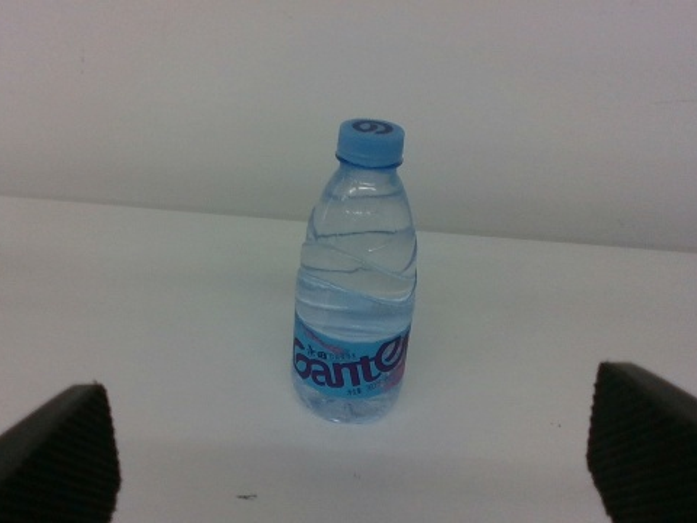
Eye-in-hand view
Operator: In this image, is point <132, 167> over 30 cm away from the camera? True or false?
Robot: true
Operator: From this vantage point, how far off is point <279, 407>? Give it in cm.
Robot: roughly 38.8 cm
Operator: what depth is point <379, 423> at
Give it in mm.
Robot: roughly 387 mm
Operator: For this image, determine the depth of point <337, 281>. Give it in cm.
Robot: roughly 33.2 cm
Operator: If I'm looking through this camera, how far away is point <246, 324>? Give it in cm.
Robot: roughly 45.7 cm
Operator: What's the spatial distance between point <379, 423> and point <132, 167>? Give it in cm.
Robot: roughly 37.2 cm
